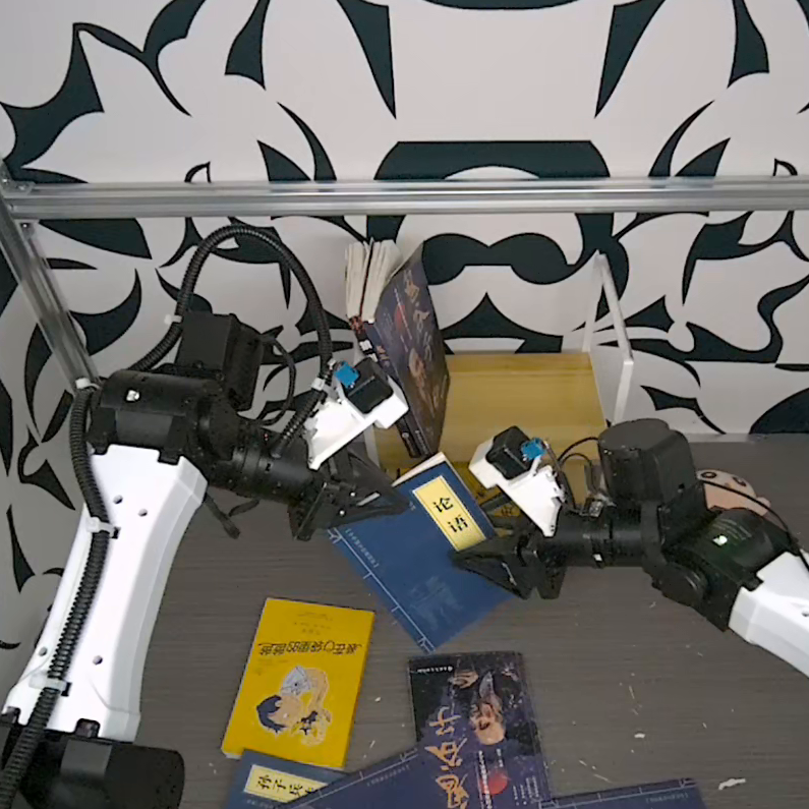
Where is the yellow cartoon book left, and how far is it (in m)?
(299, 693), 0.946 m
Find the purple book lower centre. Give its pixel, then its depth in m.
(478, 734), 0.913 m
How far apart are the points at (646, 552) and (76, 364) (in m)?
0.922
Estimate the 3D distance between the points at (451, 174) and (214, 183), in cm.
29.6
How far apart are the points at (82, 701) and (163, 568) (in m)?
0.096
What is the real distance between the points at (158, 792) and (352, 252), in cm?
60.4
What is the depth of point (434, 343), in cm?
94.6
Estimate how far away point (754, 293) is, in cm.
109.2
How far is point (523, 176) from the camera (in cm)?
95.8
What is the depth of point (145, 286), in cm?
107.7
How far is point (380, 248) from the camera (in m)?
0.868
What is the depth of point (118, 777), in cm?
44.9
